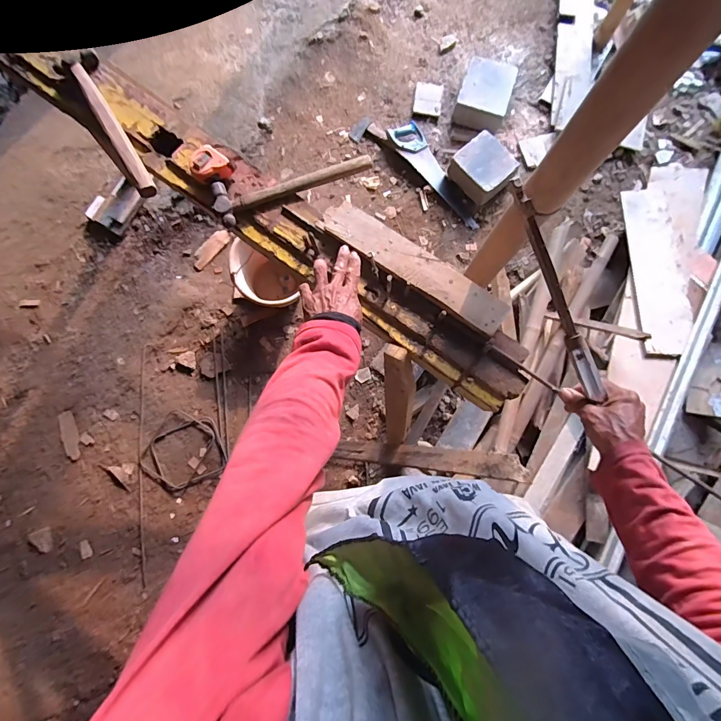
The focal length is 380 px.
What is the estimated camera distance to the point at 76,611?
1.366m

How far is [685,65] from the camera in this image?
0.333 metres

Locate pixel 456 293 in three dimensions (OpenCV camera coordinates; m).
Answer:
(0.151, -0.105, 0.598)

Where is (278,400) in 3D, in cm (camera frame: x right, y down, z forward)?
(-8.3, 4.1, 38.2)

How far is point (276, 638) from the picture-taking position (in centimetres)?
19.0

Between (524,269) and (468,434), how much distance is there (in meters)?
0.715

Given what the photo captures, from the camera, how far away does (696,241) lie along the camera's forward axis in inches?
55.25

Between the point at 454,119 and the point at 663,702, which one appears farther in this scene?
the point at 454,119

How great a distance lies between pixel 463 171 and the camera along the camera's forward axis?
5.152 ft

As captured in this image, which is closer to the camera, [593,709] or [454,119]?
[593,709]

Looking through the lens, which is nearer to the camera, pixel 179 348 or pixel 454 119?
pixel 179 348

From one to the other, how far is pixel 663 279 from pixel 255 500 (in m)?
1.584

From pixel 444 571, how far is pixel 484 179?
67.85 inches

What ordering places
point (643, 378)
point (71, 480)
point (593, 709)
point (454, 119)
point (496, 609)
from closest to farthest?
point (593, 709)
point (496, 609)
point (643, 378)
point (71, 480)
point (454, 119)

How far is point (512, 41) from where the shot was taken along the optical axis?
74.71 inches

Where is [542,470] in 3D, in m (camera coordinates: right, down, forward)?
(0.596, 0.361, 1.242)

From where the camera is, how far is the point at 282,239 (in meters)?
0.650

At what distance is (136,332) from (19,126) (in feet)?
3.672

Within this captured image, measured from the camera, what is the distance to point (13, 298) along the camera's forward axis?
5.109ft

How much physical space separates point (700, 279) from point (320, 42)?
187.4cm

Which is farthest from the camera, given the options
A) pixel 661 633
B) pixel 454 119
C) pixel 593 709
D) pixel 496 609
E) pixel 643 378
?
pixel 454 119

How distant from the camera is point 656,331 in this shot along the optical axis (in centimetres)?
126.9

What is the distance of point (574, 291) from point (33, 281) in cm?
214.8
